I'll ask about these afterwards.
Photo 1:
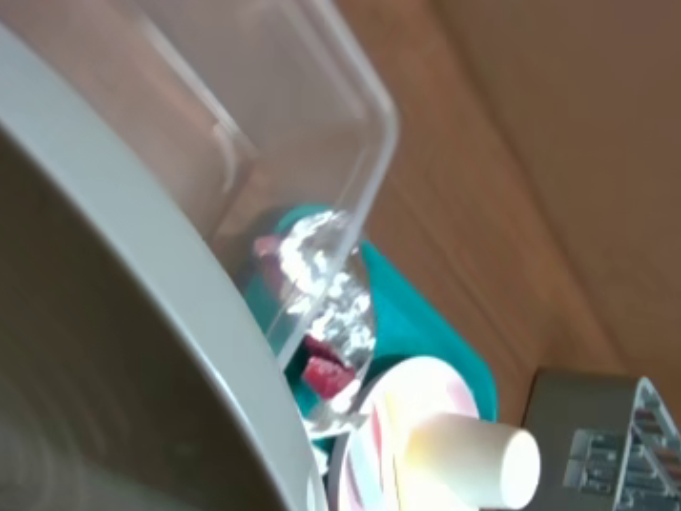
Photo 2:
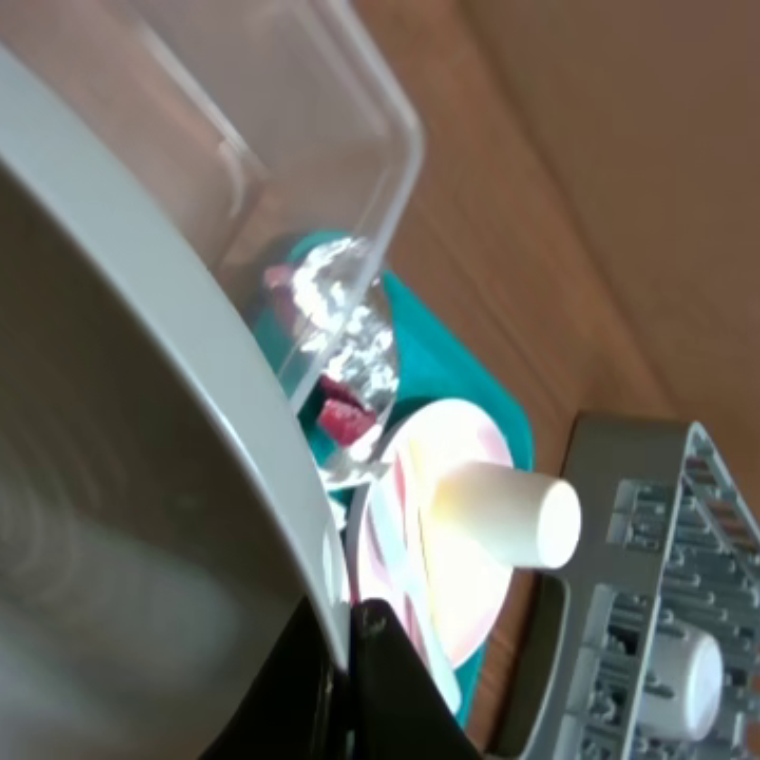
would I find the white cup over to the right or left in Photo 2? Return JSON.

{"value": "right"}

